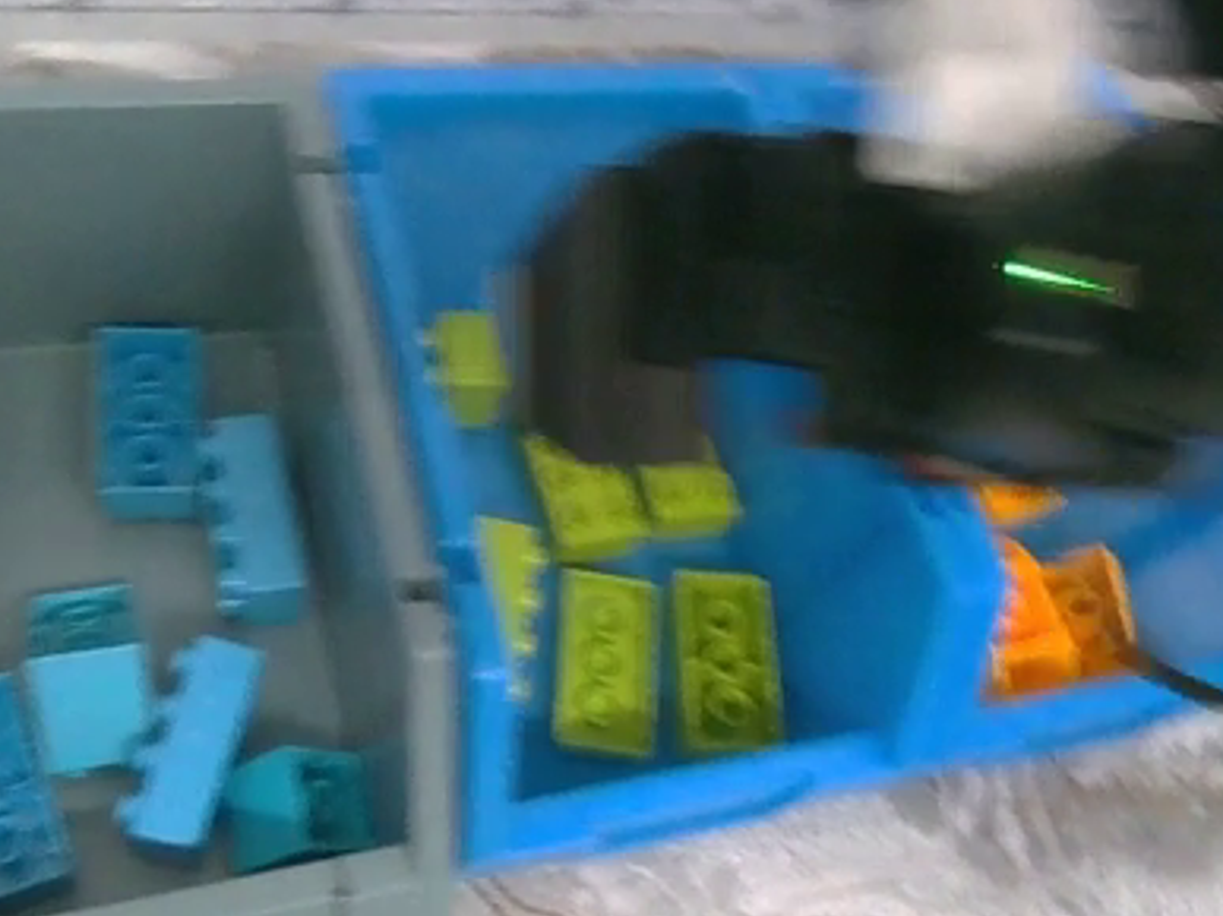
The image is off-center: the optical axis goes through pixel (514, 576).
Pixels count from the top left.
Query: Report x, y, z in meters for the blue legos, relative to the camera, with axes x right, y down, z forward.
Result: (-0.124, -0.054, 0.420)
